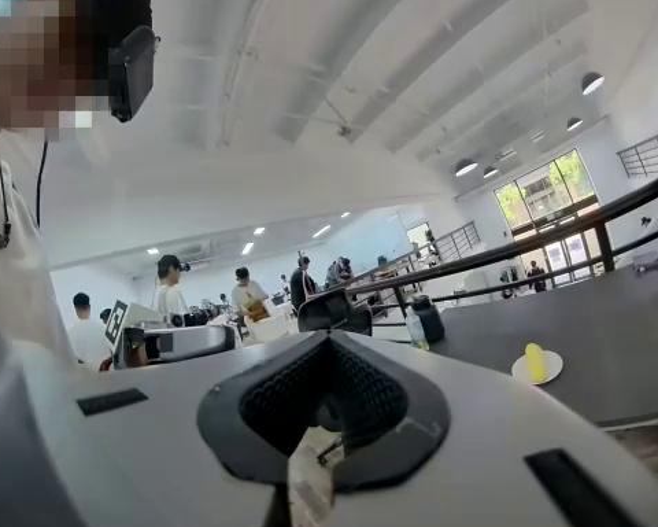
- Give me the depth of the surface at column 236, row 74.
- about 135 centimeters
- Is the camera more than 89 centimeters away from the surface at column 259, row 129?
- yep
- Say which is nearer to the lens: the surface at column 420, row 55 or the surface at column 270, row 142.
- the surface at column 420, row 55
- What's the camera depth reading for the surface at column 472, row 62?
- about 154 centimeters
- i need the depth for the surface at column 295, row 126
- about 230 centimeters
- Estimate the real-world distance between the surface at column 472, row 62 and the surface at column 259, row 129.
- about 290 centimeters
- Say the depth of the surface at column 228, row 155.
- about 233 centimeters
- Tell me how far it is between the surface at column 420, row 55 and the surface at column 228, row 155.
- about 265 centimeters
